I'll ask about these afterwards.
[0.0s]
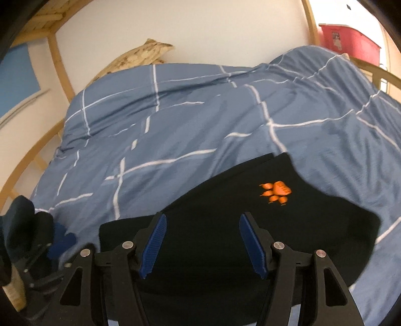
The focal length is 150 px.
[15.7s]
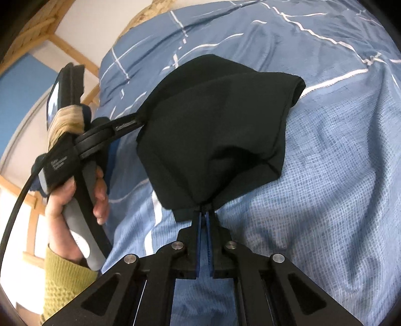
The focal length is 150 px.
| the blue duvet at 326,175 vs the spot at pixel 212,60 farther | The spot at pixel 212,60 |
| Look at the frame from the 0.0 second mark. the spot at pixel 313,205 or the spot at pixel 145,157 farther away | The spot at pixel 145,157 |
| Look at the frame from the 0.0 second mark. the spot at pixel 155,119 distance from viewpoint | 41.5 cm |
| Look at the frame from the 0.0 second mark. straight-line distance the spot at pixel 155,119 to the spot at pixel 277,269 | 44.4 cm |
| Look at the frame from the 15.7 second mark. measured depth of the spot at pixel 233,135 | 10.3 cm |
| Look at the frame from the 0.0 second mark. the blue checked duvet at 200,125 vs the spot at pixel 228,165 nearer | The spot at pixel 228,165 |
